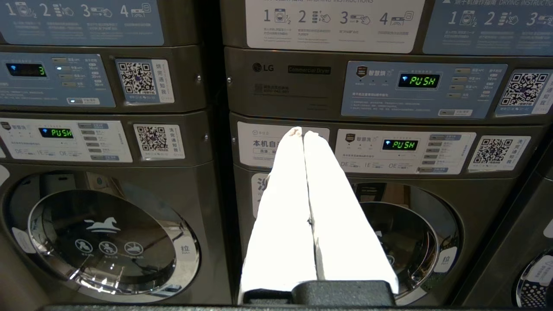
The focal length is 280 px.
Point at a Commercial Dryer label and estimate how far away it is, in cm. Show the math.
Location: (309, 70)
Endpoints: (287, 69), (330, 70)
Span in the image = √((330 − 287)² + (70 − 69)²) = 43 px
True span ≈ 7.7 cm
Distance = focal length × true span ÷ span in the image = 280 × 7.7 ÷ 43 = 50.1 cm
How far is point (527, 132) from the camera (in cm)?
56.9
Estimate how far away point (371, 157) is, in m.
0.603
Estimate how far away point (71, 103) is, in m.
0.574
